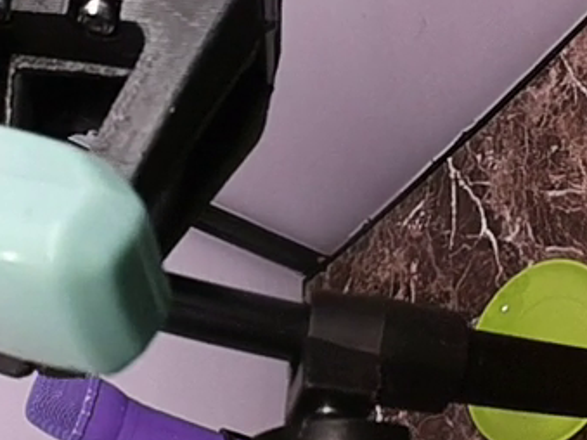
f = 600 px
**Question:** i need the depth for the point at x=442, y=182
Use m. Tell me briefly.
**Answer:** It's roughly 0.646 metres from the lens.

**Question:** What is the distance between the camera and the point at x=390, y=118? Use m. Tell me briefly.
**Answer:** Somewhere near 0.712 metres.

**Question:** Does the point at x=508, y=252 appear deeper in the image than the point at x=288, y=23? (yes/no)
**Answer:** No

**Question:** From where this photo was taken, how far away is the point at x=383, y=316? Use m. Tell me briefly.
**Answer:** Estimated at 0.109 metres.

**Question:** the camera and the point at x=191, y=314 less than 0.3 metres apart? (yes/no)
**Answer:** Yes

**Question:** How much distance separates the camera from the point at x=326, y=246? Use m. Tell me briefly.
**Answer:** Its depth is about 0.899 metres.

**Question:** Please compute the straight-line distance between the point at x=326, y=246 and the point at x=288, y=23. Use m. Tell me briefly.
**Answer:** They're about 0.380 metres apart.

